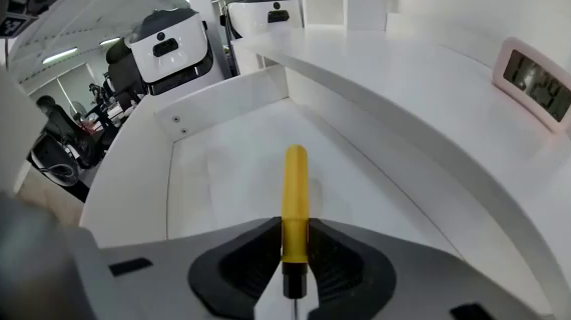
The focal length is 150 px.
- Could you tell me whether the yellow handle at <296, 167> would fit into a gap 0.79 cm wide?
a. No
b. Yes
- a. No
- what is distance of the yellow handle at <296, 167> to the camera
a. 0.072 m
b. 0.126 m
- b. 0.126 m
